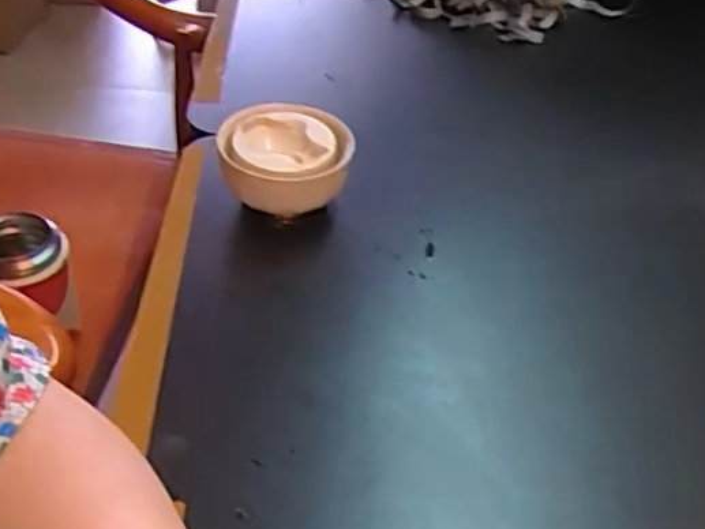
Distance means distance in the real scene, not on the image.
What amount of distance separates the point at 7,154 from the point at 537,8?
715mm

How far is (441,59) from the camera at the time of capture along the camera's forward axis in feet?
2.80

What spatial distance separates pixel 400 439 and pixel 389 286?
11.7 cm

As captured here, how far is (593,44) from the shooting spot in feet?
2.99

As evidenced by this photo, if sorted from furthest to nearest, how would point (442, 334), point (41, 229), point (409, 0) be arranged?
point (409, 0), point (41, 229), point (442, 334)

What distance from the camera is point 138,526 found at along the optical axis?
1.032ft

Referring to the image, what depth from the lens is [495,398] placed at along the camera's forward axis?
0.47 m

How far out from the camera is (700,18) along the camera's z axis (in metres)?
0.95

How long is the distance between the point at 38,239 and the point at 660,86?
0.69m

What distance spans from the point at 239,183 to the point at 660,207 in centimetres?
31.7

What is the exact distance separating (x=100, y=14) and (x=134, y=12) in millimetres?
1222

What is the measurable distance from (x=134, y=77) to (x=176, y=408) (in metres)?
1.85

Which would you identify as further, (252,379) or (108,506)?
(252,379)

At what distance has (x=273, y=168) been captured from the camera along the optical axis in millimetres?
546

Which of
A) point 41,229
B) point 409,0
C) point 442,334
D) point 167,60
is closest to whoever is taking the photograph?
point 442,334

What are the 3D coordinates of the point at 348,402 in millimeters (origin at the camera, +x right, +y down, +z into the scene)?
(-2, 77, 459)

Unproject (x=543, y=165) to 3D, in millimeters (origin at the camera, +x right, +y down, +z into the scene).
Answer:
(168, -87, 720)

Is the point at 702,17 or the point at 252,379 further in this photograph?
the point at 702,17

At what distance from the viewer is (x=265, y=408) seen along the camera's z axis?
1.478ft

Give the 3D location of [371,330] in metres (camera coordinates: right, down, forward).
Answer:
(0.012, 0.040, 0.500)

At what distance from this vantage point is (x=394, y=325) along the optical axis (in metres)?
0.50

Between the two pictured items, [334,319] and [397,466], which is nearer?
[397,466]

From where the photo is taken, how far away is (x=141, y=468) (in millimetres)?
351
